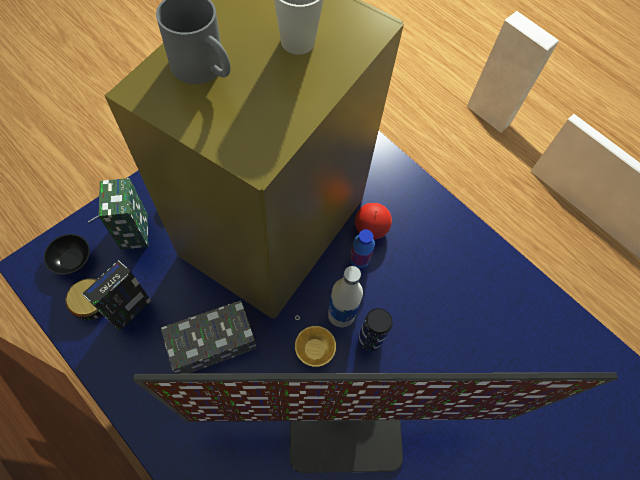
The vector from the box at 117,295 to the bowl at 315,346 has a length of 41.0 cm.
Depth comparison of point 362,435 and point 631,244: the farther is point 631,244.
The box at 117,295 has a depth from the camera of 104.0 cm.
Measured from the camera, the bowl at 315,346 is 114.3 cm away.
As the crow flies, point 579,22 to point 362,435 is 247.3 cm.
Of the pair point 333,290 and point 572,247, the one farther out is point 572,247.
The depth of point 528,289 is 122.8 cm.
